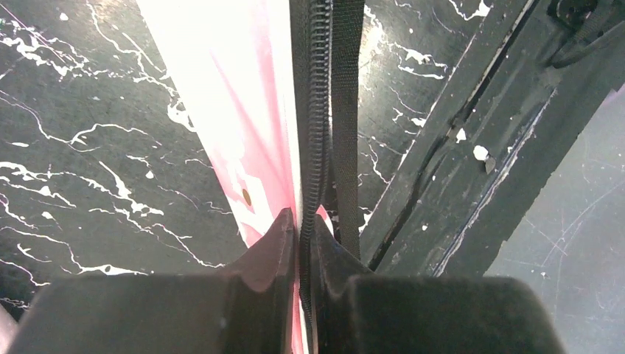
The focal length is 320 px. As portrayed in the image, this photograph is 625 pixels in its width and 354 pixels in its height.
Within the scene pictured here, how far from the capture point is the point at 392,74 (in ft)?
0.894

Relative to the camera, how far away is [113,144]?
25.4 centimetres

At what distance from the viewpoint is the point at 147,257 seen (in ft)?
0.935

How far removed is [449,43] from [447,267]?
0.222 metres

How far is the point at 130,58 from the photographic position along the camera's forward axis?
238mm

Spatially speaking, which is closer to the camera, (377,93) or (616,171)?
(377,93)

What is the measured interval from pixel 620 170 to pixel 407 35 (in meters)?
0.285

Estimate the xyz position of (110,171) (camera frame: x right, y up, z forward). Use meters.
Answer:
(-0.160, 0.007, 0.259)

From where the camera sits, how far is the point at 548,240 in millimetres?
351

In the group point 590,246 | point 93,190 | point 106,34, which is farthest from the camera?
point 590,246

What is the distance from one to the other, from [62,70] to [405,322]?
0.294 metres

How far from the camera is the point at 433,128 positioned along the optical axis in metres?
0.296

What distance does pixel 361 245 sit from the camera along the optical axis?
0.321 metres

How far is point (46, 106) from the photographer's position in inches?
9.39

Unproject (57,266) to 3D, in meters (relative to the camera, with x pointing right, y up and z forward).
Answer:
(-0.217, -0.075, 0.275)

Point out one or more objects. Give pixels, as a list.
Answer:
- black strap [346, 88]

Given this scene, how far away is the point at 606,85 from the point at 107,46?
0.444 metres
